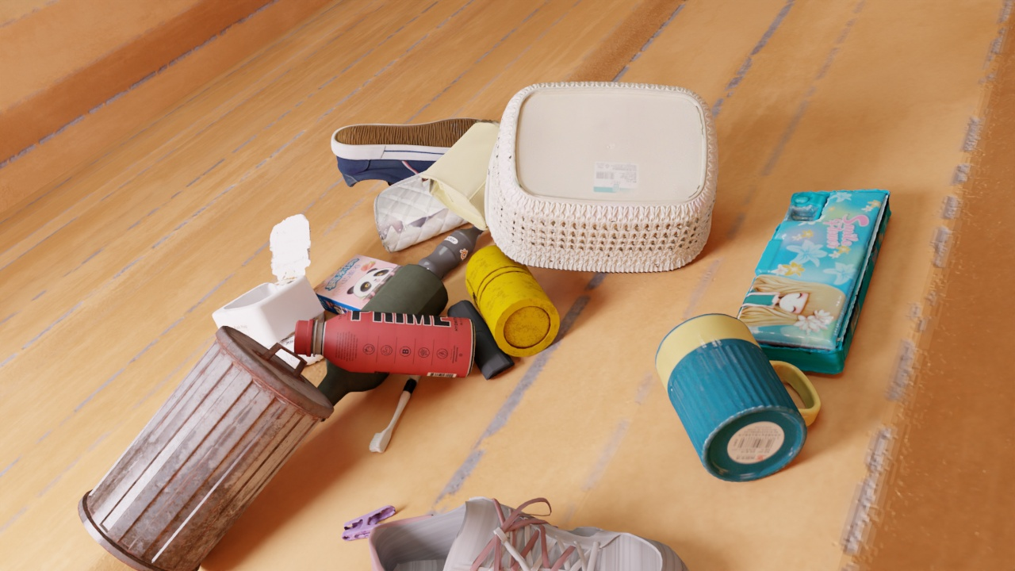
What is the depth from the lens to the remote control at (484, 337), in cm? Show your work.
Edge pixels: (454, 303), (501, 372)
Actual size parallel to the image plane ≈ 9.0 cm
Apparent size = √((501 - 454)² + (372 - 303)²) = 83 px
Focal length ≈ 730 px
Depth = focal length · actual size / apparent size = 730 · 9.0 / 83 = 79.2 cm
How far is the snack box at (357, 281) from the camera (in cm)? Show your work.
Edge pixels: (325, 309), (385, 261)
Actual size parallel to the image plane ≈ 10.0 cm
Apparent size = √((385 - 325)² + (309 - 261)²) = 77 px
Depth = focal length · actual size / apparent size = 730 · 10.0 / 77 = 94.8 cm
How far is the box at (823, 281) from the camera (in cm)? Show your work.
Edge pixels: (857, 189), (802, 370)
Actual size parallel to the image plane ≈ 17.2 cm
Apparent size = √((857 - 802)² + (370 - 189)²) = 189 px
Depth = focal length · actual size / apparent size = 730 · 17.2 / 189 = 66.4 cm
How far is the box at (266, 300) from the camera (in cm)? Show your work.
Edge pixels: (300, 214), (220, 327)
Actual size parallel to the image plane ≈ 17.8 cm
Apparent size = √((300 - 220)² + (327 - 214)²) = 138 px
Depth = focal length · actual size / apparent size = 730 · 17.8 / 138 = 94.2 cm
